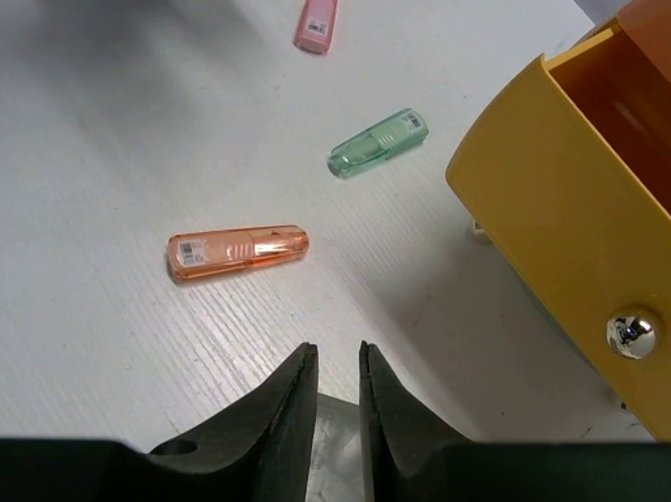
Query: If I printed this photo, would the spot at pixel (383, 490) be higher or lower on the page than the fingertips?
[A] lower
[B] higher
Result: A
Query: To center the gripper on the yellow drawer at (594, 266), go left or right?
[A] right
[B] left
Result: A
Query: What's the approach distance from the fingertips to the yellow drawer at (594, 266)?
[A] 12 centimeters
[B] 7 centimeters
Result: B
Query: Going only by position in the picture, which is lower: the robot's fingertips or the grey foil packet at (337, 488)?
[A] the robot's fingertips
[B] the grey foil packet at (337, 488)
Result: B
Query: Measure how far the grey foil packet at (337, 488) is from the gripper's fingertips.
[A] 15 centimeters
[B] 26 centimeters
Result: A
